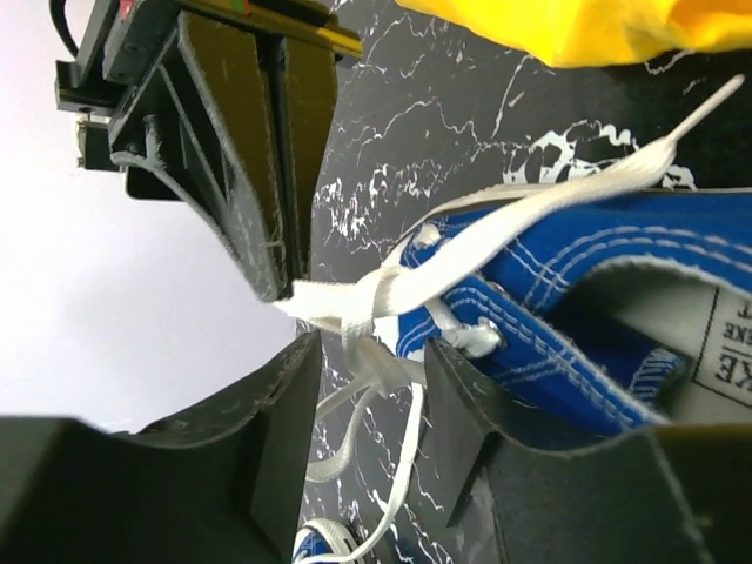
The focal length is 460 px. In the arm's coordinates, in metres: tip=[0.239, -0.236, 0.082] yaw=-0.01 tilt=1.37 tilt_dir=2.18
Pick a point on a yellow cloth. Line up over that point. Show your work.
Yellow cloth: at (565, 32)
Where the gripper would land: (558, 343)
Gap right in the picture ≈ 0.035 m
Gap up in the picture ≈ 0.096 m
Picture right, in the arm's axes = (cos(yaw), sin(yaw)) = (cos(-0.01), sin(-0.01)) = (1.000, -0.010)
Picture up, in the arm's axes = (-sin(yaw), cos(yaw)) = (0.010, 1.000)
Move = gap right × picture right + gap up × picture up = 0.035 × (1.000, -0.010) + 0.096 × (0.010, 1.000) = (0.036, 0.096) m
Goal = tip + move = (0.239, -0.236) + (0.036, 0.096) = (0.275, -0.140) m
Length of the move = √(0.036² + 0.096²) = 0.103 m
Lined up already (within 0.02 m)? 0.103 ≥ 0.02, so no
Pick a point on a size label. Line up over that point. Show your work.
Size label: at (724, 363)
Where the gripper would land: (558, 343)
Gap right in the picture ≈ 0.071 m
Gap up in the picture ≈ 0.000 m
Picture right, in the arm's axes = (cos(yaw), sin(yaw)) = (cos(-0.01), sin(-0.01)) = (1.000, -0.010)
Picture up, in the arm's axes = (-sin(yaw), cos(yaw)) = (0.010, 1.000)
Move = gap right × picture right + gap up × picture up = 0.071 × (1.000, -0.010) + 0.000 × (0.010, 1.000) = (0.071, -0.001) m
Goal = tip + move = (0.239, -0.236) + (0.071, -0.001) = (0.310, -0.237) m
Length of the move = √(0.071² + (-0.001)²) = 0.071 m
Lined up already (within 0.02 m)? 0.071 ≥ 0.02, so no
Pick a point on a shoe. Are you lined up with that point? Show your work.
Shoe: at (497, 270)
Where the gripper would land: (558, 343)
Gap right in the picture ≈ 0.049 m, after correcting for the viewing angle (in raw pixels, the point is left of the landing spot)
Gap up in the picture ≈ 0.020 m
Picture right, in the arm's axes = (cos(yaw), sin(yaw)) = (cos(-0.01), sin(-0.01)) = (1.000, -0.010)
Picture up, in the arm's axes = (-sin(yaw), cos(yaw)) = (0.010, 1.000)
Move = gap right × picture right + gap up × picture up = 0.049 × (1.000, -0.010) + 0.020 × (0.010, 1.000) = (0.049, 0.020) m
Goal = tip + move = (0.239, -0.236) + (0.049, 0.020) = (0.288, -0.216) m
Length of the move = √(0.049² + 0.020²) = 0.053 m
Lined up (within 0.02 m)? 0.053 ≥ 0.02, so no
